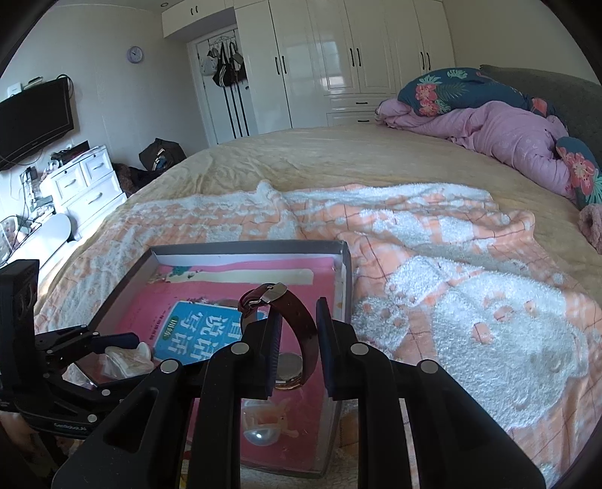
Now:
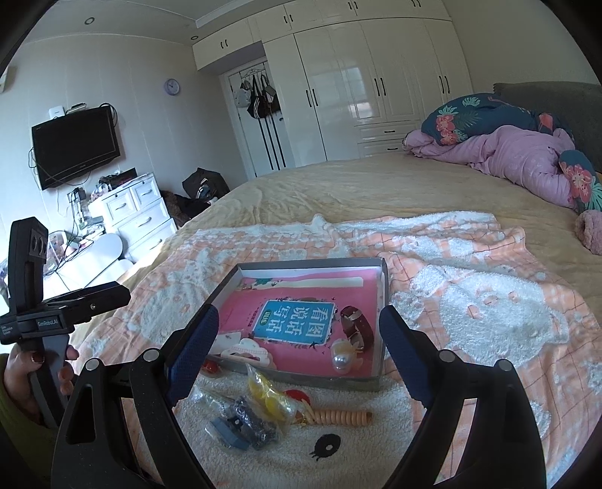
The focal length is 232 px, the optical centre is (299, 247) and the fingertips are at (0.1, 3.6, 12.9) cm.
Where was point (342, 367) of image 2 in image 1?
[259, 445]
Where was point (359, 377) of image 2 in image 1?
[292, 470]
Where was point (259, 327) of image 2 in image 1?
[161, 342]
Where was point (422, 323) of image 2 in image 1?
[407, 356]
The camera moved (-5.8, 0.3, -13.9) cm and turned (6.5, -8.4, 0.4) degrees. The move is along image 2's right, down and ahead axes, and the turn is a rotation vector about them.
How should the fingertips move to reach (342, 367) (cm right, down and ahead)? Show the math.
Same point in image 1: (259, 445)
Lens distortion: too large to triangulate
Estimated depth ≈ 23.3 cm
Right of the camera ≈ 4.9 cm
Down from the camera ≈ 13.5 cm
From the fingertips = (right, down, depth) - fingertips = (4.9, 13.5, 23.3) - (0.1, 3.6, 12.9) = (4.8, 9.9, 10.4) cm
Is that point where the fingertips would close? no
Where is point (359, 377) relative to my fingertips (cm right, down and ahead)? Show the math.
Same point in image 1: (292, 470)
Lens distortion: too large to triangulate
Estimated depth ≈ 21.0 cm
Right of the camera ≈ 6.4 cm
Down from the camera ≈ 13.7 cm
From the fingertips = (right, down, depth) - fingertips = (6.4, 13.7, 21.0) - (0.1, 3.6, 12.9) = (6.3, 10.1, 8.1) cm
Is that point where the fingertips would close? no
